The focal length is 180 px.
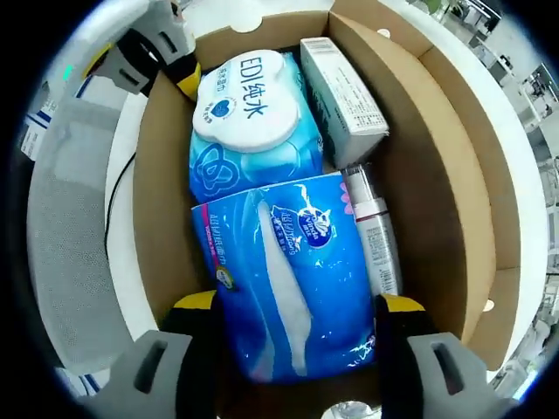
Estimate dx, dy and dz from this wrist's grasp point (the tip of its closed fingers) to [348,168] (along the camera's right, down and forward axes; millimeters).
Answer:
(30, -89, 4)

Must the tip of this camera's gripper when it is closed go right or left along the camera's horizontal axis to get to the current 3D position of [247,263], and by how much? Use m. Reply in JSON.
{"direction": "left", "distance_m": 0.035}

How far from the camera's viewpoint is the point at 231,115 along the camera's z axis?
9.9 cm

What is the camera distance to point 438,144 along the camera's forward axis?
65mm

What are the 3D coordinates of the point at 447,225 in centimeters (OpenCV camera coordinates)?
(7.6, 0.6, 6.8)

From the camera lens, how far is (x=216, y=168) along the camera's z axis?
0.342 ft

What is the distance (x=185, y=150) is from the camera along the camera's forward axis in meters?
0.123

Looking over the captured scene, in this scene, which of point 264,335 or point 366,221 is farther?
point 366,221

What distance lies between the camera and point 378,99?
93 millimetres

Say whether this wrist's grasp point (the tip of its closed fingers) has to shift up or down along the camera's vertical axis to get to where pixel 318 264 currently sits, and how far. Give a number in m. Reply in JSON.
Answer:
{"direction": "up", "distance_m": 0.029}

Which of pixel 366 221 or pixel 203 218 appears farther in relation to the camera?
pixel 366 221

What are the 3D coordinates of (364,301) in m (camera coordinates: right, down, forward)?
(0.042, 0.053, 0.096)

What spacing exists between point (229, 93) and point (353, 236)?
124mm

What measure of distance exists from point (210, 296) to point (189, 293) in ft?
0.056

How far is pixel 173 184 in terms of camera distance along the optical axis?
104 mm

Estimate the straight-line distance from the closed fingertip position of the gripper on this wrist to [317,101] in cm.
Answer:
14.8

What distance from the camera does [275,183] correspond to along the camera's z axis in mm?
108

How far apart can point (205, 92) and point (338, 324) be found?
7.11 inches

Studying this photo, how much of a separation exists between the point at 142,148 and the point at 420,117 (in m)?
0.152

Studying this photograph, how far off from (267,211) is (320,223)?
28 mm

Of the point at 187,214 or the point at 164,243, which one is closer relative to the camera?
the point at 164,243

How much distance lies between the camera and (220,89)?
0.104m

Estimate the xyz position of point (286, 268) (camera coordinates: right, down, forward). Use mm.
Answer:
(-4, 28, 92)

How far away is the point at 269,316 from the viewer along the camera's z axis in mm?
88

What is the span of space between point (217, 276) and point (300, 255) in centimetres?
5.0
